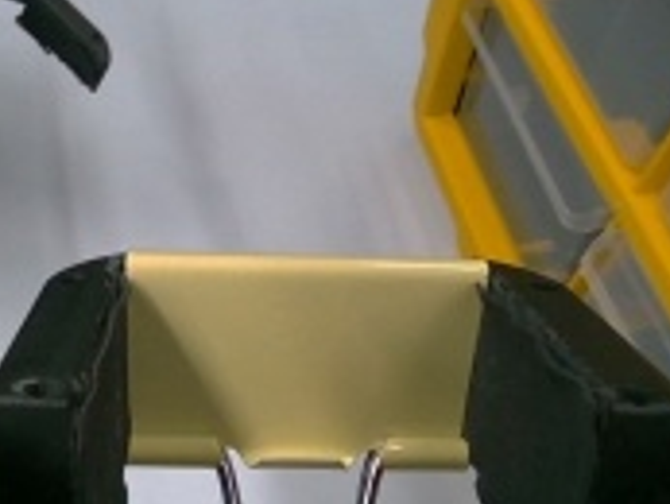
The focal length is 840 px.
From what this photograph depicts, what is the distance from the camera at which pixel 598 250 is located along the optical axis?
299 mm

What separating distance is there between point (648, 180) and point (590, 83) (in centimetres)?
4.5

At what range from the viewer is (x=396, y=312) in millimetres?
93

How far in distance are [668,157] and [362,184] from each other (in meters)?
0.181

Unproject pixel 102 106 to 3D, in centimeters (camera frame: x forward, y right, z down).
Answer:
(43.4, -12.3, -7.7)

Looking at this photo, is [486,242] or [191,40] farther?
[191,40]

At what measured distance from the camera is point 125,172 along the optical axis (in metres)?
0.414

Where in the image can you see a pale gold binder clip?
(296, 358)

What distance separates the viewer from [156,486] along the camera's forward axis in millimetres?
332

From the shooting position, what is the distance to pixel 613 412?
0.071 m

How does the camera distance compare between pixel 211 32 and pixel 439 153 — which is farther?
pixel 211 32

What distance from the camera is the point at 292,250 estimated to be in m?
0.402

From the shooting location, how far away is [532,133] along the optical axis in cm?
32.6

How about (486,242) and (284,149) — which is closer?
(486,242)

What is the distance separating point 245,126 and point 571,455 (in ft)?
1.242

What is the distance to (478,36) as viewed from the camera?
0.354 meters

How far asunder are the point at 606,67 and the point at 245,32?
23.5 centimetres

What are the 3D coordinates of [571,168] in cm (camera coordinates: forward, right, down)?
(31.1, 8.2, -2.9)
